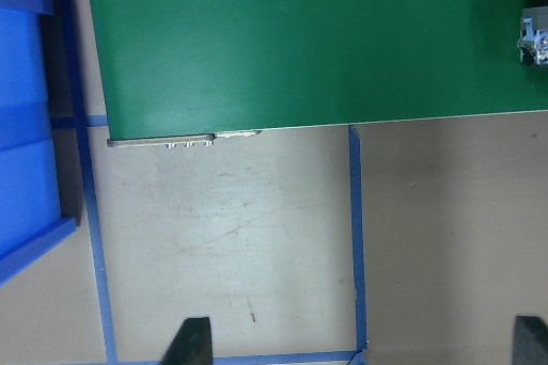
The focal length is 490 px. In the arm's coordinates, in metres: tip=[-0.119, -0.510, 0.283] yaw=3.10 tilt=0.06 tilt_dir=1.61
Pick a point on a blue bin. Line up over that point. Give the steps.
Blue bin: at (25, 226)
Spot straight below the gripper: (341, 161)
Error right in the image ≈ -0.247 m
Error up in the image ≈ -0.036 m
Image right, in the arm's axes = (cos(yaw), sin(yaw)) = (cos(3.10), sin(3.10)) = (-0.999, 0.042)
Image up, in the arm's axes = (-sin(yaw), cos(yaw)) = (-0.042, -0.999)
Move = error right × image right + error up × image up = -0.247 × (-0.999, 0.042) + (-0.036) × (-0.042, -0.999) = (0.248, 0.026) m
Goal = tip + move = (-0.119, -0.510) + (0.248, 0.026) = (0.129, -0.484) m
Distance to move = √(0.248² + 0.026²) = 0.249 m
Already lined up (within 0.02 m)? 0.249 ≥ 0.02, so no
